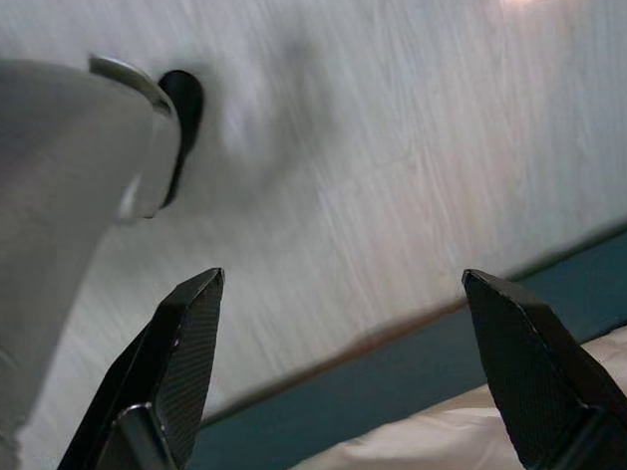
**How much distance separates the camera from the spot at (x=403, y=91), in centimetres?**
61.7 centimetres.

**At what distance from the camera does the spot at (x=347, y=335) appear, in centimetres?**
72.1 centimetres.

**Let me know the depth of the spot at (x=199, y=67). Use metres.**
0.550 metres.

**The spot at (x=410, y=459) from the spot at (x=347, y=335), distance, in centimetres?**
27.5 centimetres.

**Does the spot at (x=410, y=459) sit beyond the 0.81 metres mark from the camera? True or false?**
False.

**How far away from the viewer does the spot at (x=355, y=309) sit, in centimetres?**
71.1 centimetres.

